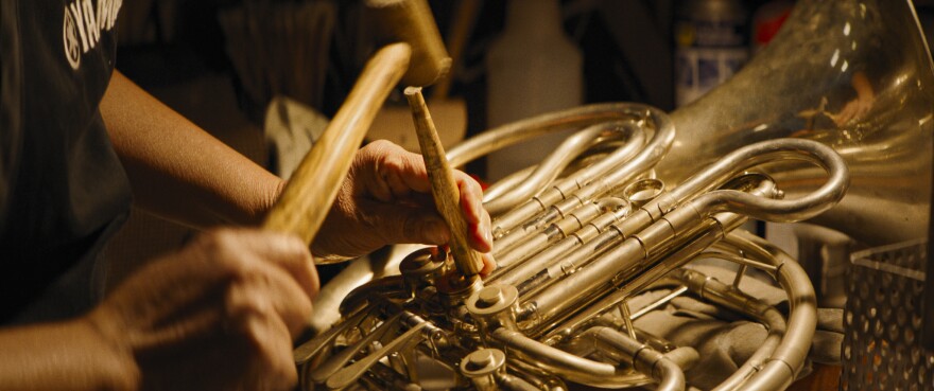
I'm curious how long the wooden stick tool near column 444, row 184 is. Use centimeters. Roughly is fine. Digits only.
13
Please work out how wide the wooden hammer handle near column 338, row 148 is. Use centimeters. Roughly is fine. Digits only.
2
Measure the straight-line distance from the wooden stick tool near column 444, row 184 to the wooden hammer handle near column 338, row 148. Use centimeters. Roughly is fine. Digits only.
11
